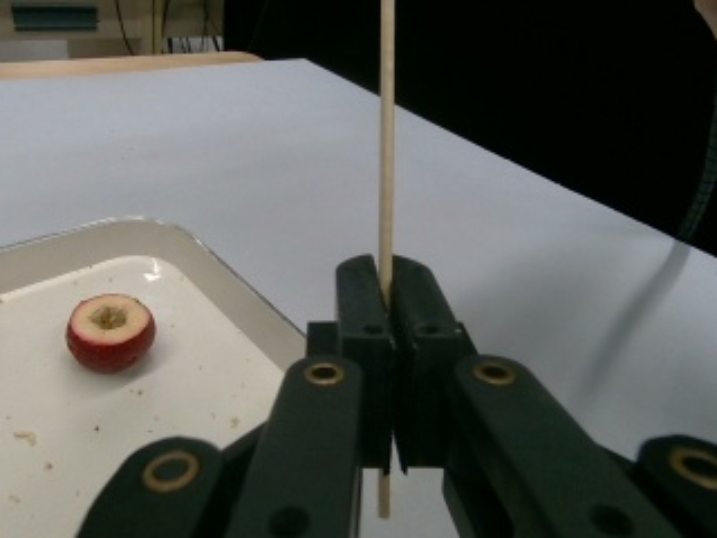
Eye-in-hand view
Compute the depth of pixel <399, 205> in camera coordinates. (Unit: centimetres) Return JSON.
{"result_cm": 33.8}
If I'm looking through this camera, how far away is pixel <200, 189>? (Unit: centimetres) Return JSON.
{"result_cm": 29.1}
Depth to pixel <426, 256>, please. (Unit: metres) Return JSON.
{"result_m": 0.293}
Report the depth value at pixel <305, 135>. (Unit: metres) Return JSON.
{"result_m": 0.398}
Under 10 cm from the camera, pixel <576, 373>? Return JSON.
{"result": false}
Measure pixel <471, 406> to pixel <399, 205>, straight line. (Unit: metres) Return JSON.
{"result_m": 0.280}
